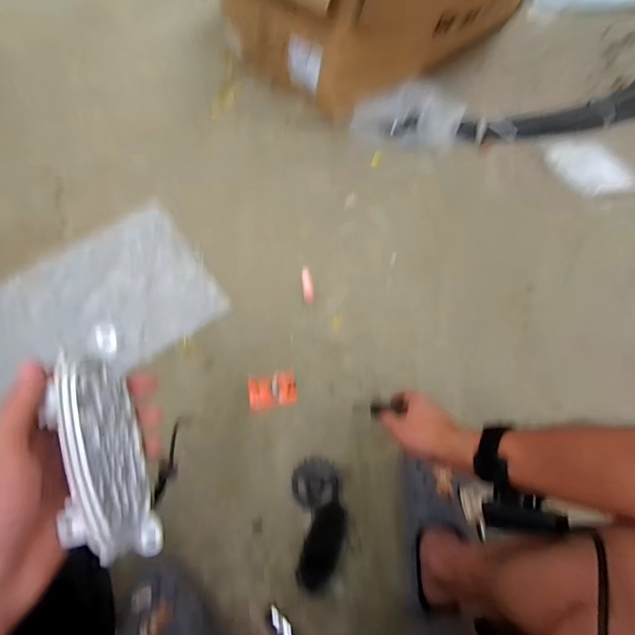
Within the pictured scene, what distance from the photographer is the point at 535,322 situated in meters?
0.79

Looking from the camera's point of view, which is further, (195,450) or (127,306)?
(127,306)

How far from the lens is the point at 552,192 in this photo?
90.1 cm

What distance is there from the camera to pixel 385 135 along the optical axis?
101.5 cm

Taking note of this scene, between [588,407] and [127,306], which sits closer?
[588,407]

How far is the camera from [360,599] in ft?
1.89

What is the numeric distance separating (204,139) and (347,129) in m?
0.39

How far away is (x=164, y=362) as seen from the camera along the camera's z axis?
73.1cm

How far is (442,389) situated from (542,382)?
198 millimetres

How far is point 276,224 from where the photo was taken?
35.61 inches

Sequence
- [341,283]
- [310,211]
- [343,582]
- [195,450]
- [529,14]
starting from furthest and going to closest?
[529,14]
[310,211]
[341,283]
[195,450]
[343,582]

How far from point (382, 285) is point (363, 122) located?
49.9 cm

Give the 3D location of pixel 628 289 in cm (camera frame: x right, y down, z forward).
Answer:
(64.8, -5.8, 80.3)

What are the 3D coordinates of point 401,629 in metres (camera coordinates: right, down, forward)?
(0.118, 0.439, 0.543)

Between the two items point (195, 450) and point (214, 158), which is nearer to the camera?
point (195, 450)

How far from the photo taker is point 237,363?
749 millimetres

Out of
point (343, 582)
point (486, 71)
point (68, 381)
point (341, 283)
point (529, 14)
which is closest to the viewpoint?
point (68, 381)

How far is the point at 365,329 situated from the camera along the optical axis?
77.3cm

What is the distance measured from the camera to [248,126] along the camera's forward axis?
104.2 cm

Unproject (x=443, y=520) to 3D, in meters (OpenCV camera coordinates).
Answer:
(0.187, 0.299, 0.570)

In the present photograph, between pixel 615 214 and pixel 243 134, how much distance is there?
923mm

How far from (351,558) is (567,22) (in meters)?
1.60

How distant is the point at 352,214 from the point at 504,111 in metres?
0.56
